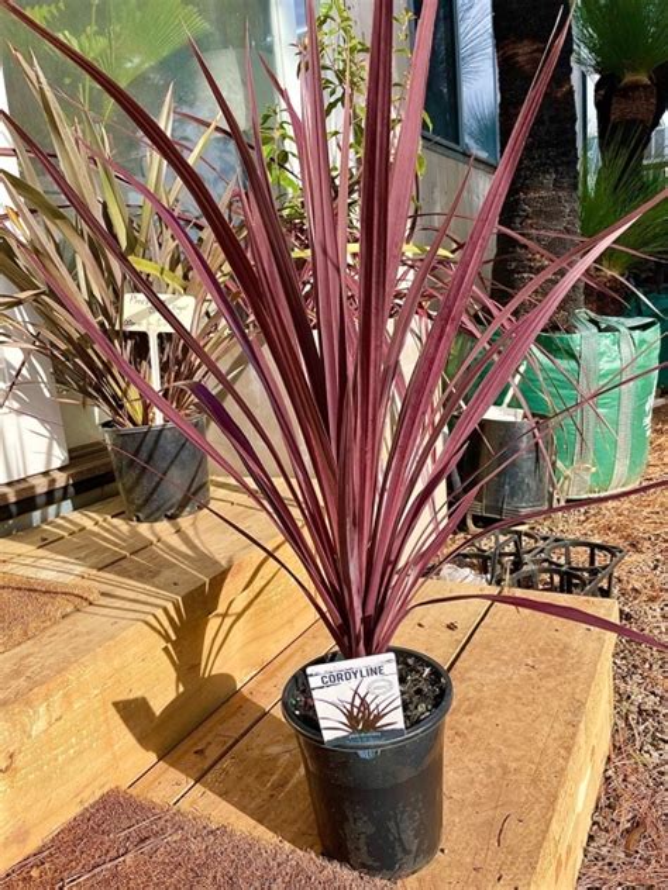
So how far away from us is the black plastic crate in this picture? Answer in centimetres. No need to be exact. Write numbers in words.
Two hundred three centimetres

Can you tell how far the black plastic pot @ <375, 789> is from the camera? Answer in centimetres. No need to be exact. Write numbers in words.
One hundred four centimetres

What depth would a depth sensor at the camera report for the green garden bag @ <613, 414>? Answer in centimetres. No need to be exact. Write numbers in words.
Two hundred fifty-nine centimetres

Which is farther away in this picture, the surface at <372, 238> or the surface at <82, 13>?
The surface at <82, 13>

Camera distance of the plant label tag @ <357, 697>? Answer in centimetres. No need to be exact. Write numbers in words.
One hundred three centimetres

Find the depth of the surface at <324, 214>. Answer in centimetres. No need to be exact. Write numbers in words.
Ninety-seven centimetres

